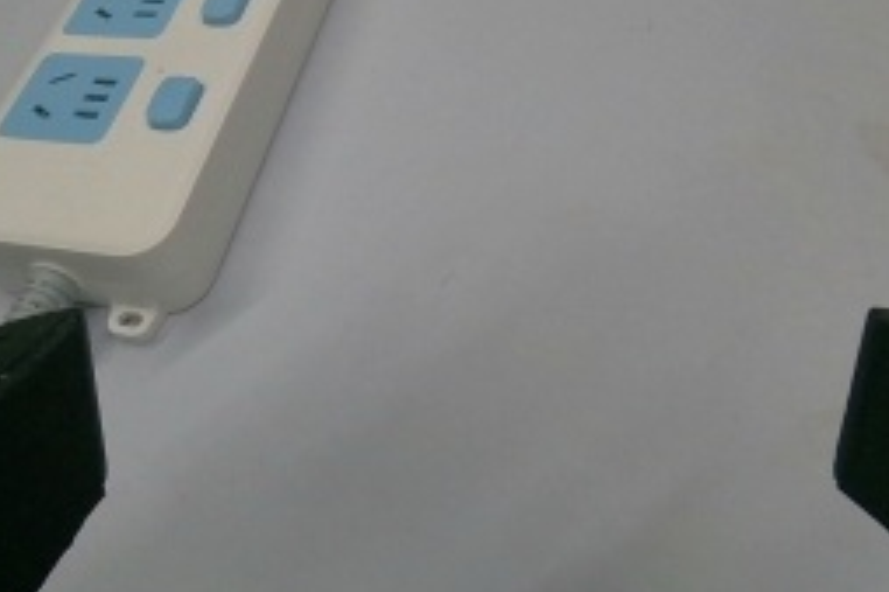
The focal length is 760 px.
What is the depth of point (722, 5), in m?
0.242
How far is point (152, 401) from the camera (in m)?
0.194
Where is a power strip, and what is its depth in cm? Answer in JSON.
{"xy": [99, 187], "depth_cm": 19.5}
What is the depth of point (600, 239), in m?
0.201
